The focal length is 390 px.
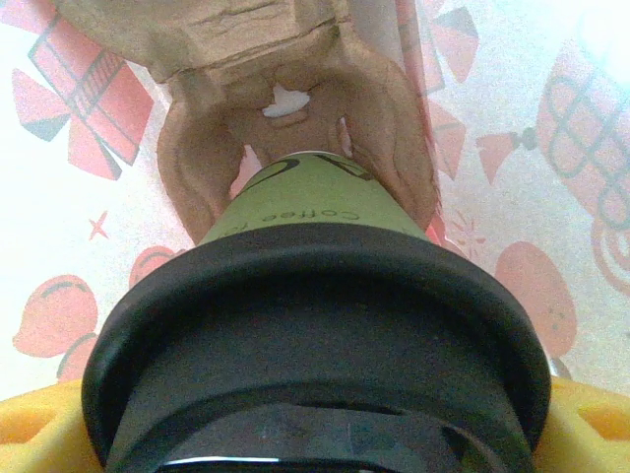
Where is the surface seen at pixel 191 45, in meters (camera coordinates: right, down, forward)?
(-0.042, -0.066, 0.131)

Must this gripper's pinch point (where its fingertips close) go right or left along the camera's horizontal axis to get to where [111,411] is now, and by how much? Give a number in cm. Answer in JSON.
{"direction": "left", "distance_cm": 4.0}

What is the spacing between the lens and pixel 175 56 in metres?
0.133

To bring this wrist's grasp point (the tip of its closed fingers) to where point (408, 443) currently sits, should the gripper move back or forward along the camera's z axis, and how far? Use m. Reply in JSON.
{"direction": "back", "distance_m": 0.033}

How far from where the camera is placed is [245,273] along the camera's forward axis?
0.058m

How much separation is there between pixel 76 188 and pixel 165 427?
0.596 ft

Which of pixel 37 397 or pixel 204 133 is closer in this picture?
pixel 37 397

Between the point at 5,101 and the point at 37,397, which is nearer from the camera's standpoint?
the point at 37,397

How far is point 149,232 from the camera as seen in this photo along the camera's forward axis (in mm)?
210

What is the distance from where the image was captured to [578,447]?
0.062 m

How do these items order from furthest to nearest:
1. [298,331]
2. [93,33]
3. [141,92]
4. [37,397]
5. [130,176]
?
[130,176] > [141,92] > [93,33] > [37,397] > [298,331]

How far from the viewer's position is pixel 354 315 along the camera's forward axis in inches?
2.25

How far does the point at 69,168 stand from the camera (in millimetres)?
190

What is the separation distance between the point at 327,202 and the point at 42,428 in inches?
2.69

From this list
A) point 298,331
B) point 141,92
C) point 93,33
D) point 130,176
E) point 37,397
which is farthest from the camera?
point 130,176

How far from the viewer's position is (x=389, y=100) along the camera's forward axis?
13.7 centimetres

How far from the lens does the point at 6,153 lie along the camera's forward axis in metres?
0.183

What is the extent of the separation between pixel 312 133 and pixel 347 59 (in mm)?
36

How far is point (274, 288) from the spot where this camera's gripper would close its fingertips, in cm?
4.3

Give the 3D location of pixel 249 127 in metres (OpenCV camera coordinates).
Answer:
(-0.027, -0.047, 0.161)

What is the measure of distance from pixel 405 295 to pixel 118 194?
181 mm

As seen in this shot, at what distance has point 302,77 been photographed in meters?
0.144

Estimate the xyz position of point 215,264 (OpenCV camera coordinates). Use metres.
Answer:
(-0.015, 0.004, 0.059)

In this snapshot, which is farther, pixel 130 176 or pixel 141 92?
pixel 130 176

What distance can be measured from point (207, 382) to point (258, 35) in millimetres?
116

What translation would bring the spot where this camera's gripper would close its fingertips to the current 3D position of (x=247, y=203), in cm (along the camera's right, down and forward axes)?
(-1.8, -4.5, 0.4)

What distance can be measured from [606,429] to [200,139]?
145 mm
